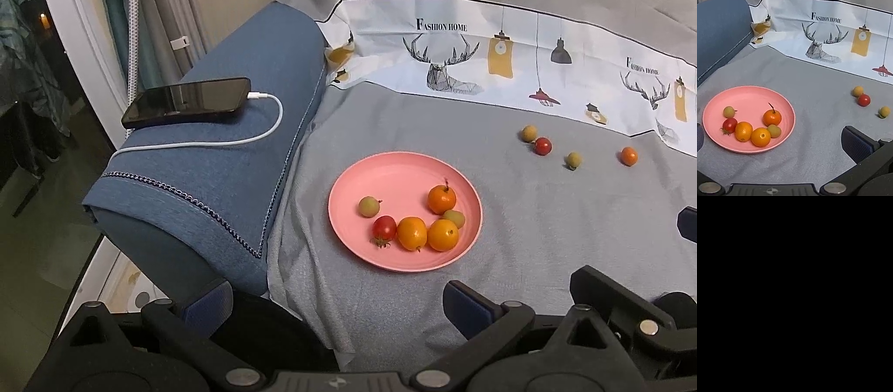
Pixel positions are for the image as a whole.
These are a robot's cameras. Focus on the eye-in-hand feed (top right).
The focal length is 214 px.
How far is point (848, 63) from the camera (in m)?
0.69
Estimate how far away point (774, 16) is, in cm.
81.9
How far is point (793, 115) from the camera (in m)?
0.45
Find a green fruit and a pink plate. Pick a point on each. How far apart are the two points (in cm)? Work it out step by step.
Green fruit: at (858, 91), depth: about 54.5 cm
Pink plate: at (748, 98), depth: about 51.5 cm
Offset across the image: about 29.0 cm
Depth offset = 54.5 - 51.5 = 3.0 cm
Straight-line distance = sqrt(offset across the image^2 + depth offset^2) = sqrt(29.0^2 + 3.0^2) = 29.2 cm
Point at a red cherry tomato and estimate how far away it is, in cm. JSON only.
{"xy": [729, 125], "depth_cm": 41.8}
